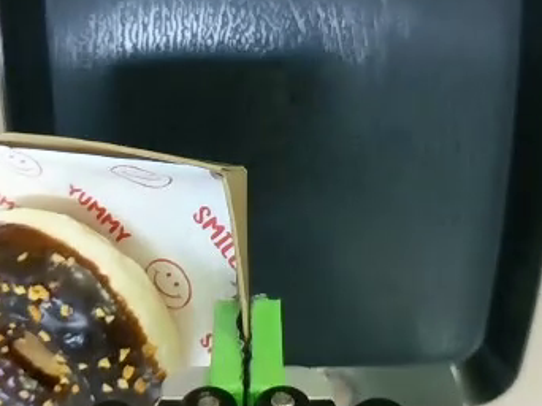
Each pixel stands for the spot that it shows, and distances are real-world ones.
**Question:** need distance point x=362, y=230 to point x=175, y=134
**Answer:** Roughly 11.4 cm

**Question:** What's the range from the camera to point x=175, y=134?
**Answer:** Roughly 29.6 cm

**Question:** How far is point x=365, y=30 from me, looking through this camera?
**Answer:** Roughly 27.8 cm

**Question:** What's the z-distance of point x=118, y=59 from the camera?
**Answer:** Roughly 28.2 cm

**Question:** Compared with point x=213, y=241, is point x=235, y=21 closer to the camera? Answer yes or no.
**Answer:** No

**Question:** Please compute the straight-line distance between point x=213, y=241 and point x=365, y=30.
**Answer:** Roughly 17.3 cm

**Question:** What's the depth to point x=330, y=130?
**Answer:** Roughly 29.6 cm

